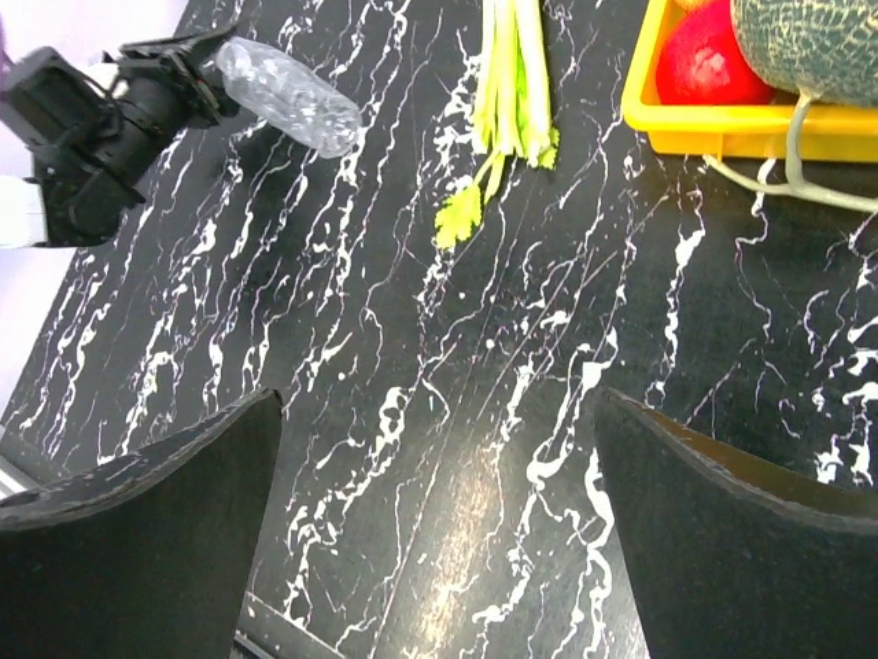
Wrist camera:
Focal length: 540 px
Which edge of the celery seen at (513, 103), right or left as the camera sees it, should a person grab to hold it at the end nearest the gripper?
left
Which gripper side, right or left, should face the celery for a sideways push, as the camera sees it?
right
